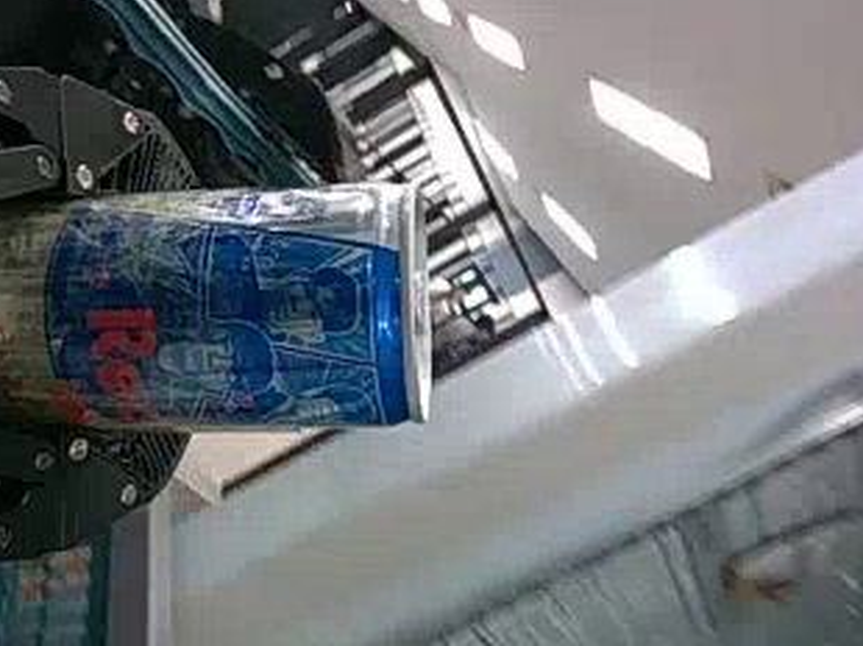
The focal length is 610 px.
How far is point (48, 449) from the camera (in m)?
0.12
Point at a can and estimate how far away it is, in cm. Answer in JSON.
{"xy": [179, 307], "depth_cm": 11.4}
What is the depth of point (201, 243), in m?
0.12
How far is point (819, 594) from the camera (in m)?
0.33
